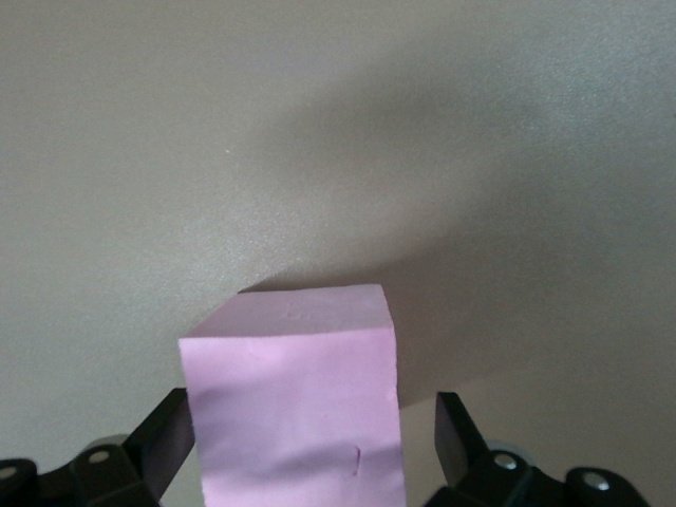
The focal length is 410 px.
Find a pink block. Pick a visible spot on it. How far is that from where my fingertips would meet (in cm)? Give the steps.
Where the fingertips would meet: at (315, 412), depth ≈ 16.4 cm
Pink block: at (289, 370), depth ≈ 11.7 cm
Ahead = object depth - fingertip depth = 11.7 - 16.4 = -4.7 cm
Right of the fingertips ≈ -0.4 cm
Down from the fingertips ≈ -3.0 cm
Distance = √(ahead² + right² + down²) = √((-4.7)² + (-0.4)² + (-3.0)²) = 5.6 cm
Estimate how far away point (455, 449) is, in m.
0.12
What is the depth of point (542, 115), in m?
0.16
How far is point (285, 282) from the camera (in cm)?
17.4
